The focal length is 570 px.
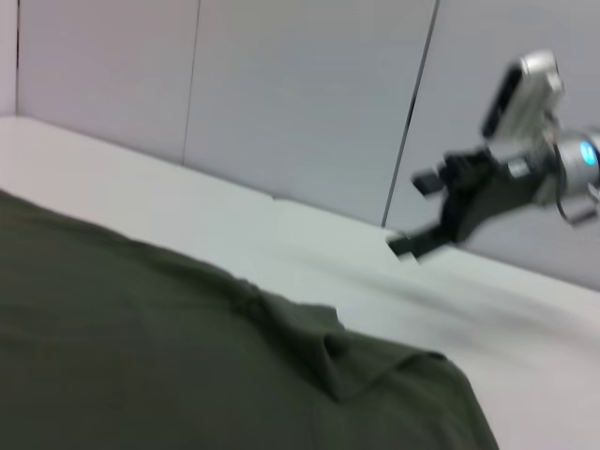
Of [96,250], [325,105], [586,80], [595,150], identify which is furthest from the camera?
[325,105]

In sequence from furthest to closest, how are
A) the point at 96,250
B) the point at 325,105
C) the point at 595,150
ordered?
1. the point at 325,105
2. the point at 96,250
3. the point at 595,150

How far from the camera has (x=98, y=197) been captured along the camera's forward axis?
2.542ft

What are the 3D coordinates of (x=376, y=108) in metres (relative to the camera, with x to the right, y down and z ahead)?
(0.120, -0.176, 0.834)

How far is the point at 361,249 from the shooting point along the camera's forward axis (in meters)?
0.771

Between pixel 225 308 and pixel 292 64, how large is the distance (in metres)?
0.468

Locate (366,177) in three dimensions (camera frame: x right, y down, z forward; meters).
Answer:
(0.109, -0.078, 0.867)

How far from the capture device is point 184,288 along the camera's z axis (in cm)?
56.2

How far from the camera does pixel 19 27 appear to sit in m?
1.040

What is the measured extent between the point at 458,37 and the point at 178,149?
0.487 m

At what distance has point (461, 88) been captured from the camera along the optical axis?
30.80 inches

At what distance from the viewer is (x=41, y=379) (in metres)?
0.403

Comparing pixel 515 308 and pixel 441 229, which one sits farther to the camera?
pixel 515 308

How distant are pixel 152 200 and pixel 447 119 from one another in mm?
427

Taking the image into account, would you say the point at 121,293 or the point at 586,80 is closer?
the point at 121,293

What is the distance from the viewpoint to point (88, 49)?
100.2 cm

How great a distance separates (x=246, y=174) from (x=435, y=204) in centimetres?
31.3

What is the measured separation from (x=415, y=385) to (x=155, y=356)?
8.30 inches

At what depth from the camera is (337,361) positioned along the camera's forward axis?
48.1 cm

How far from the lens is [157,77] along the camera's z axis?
3.169 ft

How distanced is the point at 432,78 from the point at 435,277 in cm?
27.8

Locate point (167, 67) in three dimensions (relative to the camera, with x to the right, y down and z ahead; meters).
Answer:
(-0.210, -0.269, 0.953)

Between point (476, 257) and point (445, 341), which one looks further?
point (476, 257)
